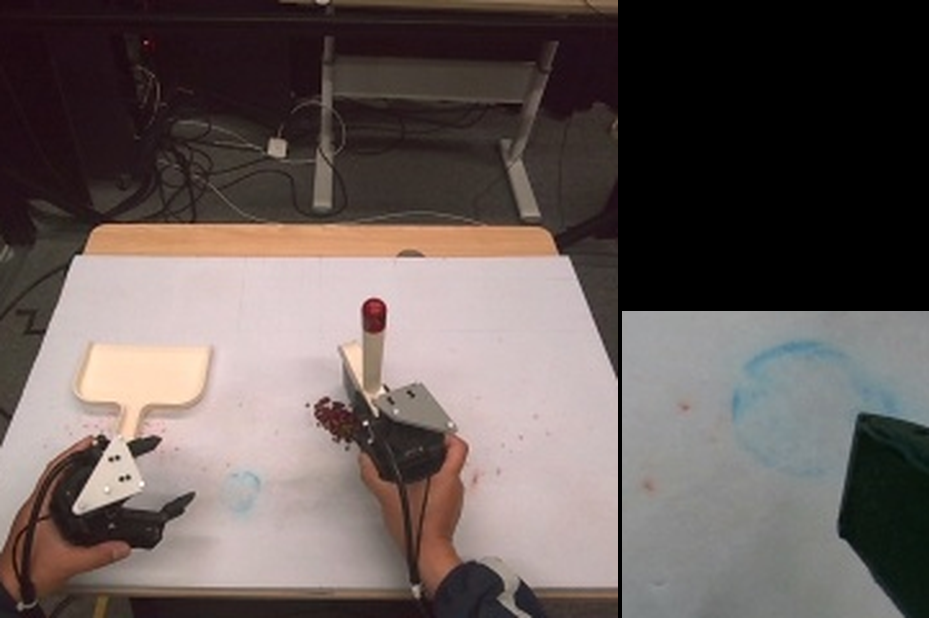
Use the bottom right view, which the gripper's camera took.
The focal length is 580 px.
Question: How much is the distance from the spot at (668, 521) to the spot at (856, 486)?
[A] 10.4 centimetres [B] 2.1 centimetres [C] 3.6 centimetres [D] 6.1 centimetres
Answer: D

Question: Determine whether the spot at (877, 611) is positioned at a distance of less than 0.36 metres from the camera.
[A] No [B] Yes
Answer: B

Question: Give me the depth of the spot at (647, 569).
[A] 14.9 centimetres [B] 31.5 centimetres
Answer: A

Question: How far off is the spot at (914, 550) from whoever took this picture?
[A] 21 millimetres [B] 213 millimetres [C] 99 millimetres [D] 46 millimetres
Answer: C

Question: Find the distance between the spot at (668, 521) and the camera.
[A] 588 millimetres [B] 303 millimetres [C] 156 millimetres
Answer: C

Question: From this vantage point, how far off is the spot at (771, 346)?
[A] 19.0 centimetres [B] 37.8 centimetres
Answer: A

